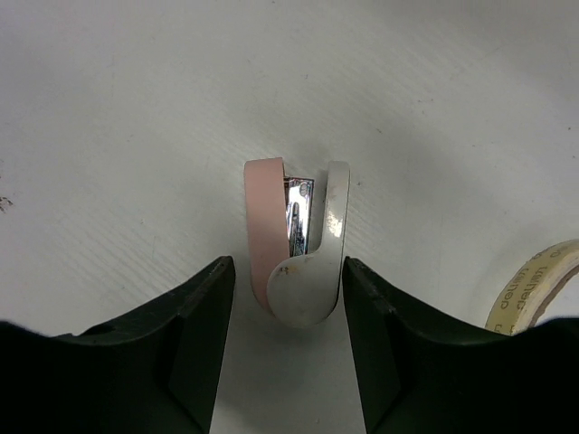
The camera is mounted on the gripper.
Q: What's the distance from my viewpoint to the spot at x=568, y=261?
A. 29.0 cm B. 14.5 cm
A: B
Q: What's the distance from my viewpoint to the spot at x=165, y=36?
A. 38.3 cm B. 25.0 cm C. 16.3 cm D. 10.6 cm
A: C
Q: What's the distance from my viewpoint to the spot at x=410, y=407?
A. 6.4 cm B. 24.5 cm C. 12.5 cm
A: A
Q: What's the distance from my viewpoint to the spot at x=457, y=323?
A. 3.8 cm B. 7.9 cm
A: B
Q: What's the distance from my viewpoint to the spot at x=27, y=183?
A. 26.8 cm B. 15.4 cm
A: B
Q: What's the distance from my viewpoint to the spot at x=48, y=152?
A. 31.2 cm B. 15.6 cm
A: B
